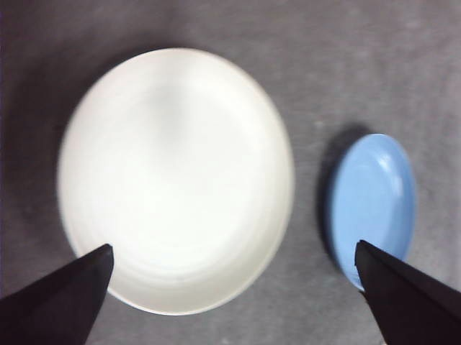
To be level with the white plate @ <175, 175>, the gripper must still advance 14.5 cm.
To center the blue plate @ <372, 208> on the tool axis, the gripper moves 18.1 cm right and 12.7 cm down.
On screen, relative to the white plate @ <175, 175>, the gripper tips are lower.
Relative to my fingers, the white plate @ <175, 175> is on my left.
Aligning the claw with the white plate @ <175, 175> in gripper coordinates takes 5.1 cm left and 2.5 cm down.
